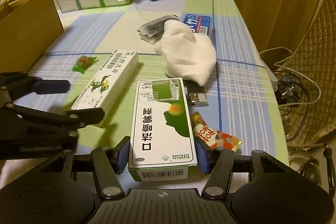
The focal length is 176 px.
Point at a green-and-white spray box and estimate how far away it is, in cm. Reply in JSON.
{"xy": [162, 124], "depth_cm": 14.2}
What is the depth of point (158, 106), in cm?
15.7
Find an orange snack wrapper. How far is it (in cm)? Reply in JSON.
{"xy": [212, 135], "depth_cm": 17.1}
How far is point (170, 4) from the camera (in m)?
0.420
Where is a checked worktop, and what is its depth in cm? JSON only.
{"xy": [240, 77], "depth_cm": 25.2}
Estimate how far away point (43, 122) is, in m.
0.120
